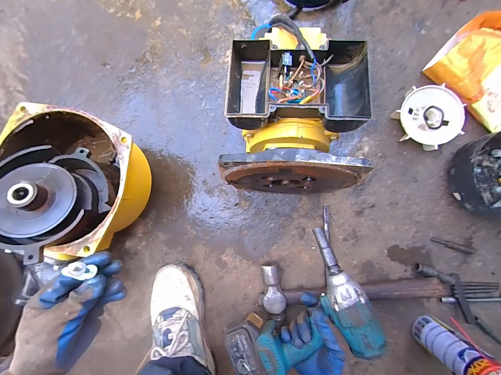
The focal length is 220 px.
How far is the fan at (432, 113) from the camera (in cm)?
48.8
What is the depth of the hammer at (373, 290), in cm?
45.9
